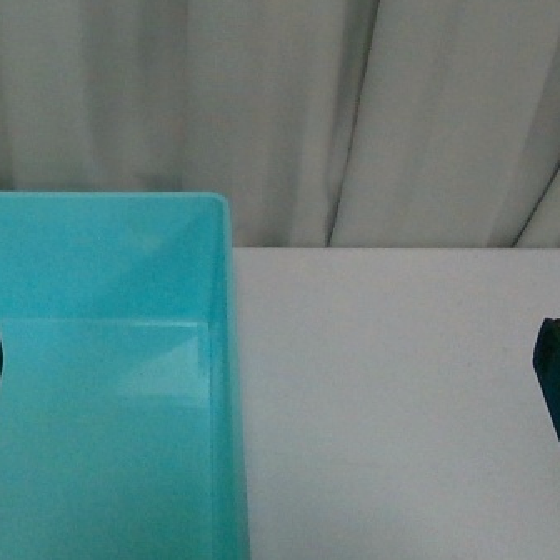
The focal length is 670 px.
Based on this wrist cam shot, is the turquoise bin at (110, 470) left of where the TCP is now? yes
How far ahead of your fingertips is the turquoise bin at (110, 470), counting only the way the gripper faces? about 15.9 cm
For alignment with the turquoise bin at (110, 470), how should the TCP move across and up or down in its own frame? left: 5.6 cm / down: 24.9 cm
